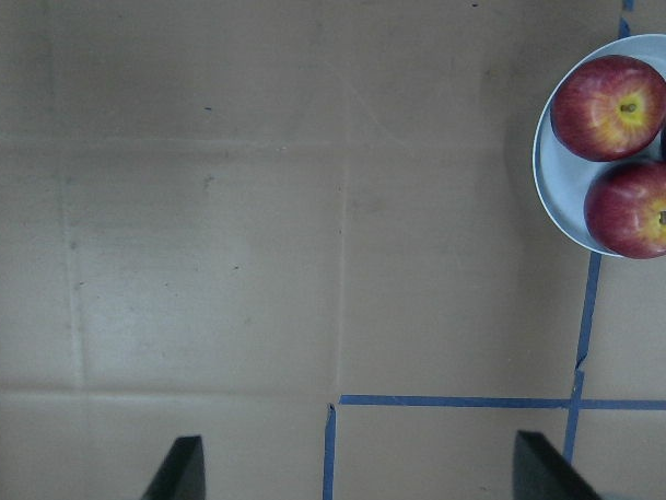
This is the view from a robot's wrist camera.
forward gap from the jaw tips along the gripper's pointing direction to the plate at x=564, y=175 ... 28.8 centimeters
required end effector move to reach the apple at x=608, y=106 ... right by 19.9 centimeters, then up by 15.2 centimeters, then forward by 22.1 centimeters
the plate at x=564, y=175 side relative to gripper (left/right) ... right
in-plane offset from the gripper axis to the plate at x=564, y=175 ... right by 20.1 centimeters, then up by 10.7 centimeters
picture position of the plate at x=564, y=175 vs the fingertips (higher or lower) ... higher
